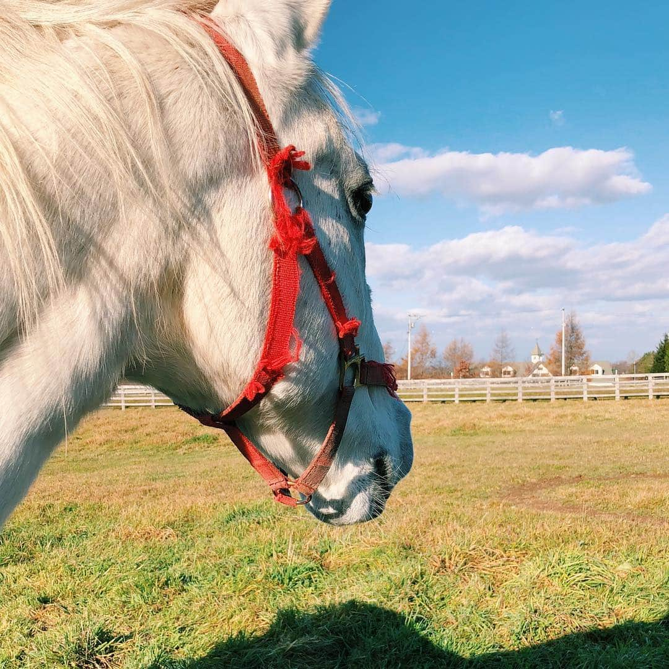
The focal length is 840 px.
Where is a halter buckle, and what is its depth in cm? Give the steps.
Pixel: (349, 364)
Endpoints: (342, 389), (357, 344)
Apparent size = sqrt((357 - 342)^2 + (389 - 344)^2) = 47 px
True size ≈ 5.0 cm
Depth = focal length * true size / apparent size = 840 * 5.0 / 47 = 89.4 cm
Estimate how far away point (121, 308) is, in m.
0.74
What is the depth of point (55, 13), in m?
0.77
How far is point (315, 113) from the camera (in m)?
0.85
